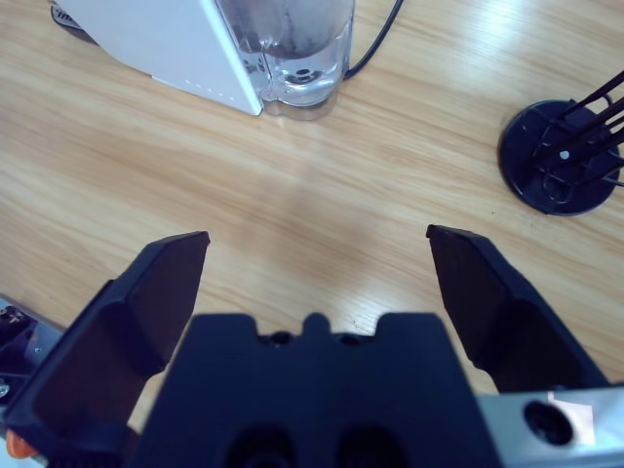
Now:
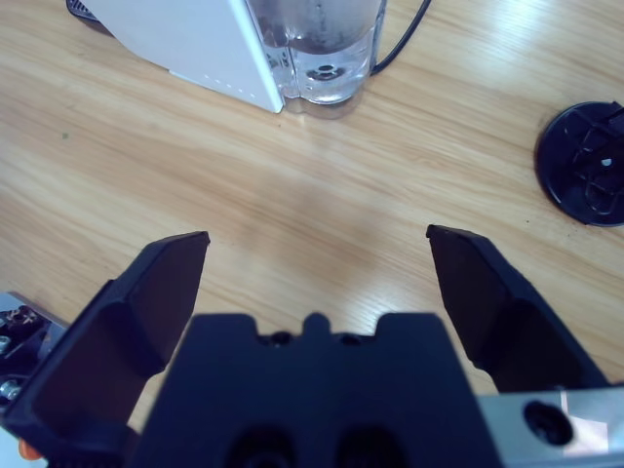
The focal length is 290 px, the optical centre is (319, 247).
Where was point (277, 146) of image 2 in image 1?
[257, 147]
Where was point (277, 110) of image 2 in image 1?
[256, 113]
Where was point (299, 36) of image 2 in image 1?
[276, 43]
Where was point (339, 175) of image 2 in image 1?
[317, 173]
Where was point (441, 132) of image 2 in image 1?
[411, 131]
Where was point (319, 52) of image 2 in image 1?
[292, 57]
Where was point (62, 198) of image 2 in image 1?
[48, 200]
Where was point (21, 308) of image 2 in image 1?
[8, 308]
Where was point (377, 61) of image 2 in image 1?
[350, 66]
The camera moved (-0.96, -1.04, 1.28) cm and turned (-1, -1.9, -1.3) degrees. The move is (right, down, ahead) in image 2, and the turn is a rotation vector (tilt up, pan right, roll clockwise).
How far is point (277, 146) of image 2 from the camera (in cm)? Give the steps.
Same point in image 1: (257, 147)
Lens distortion: small
Without the rotation = (257, 147) rotated by (1, 1.9, 1.3) degrees = (269, 141)
Shift in x = 269 − 277 = -8 px, too small to triangulate
Depth by eye ≈ 27.5 cm
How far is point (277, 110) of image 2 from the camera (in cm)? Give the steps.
Same point in image 1: (256, 113)
Lens distortion: small
Without the rotation = (256, 113) rotated by (1, 1.9, 1.3) degrees = (269, 106)
Shift in x = 269 − 277 = -8 px, too small to triangulate
Depth by eye ≈ 26.7 cm
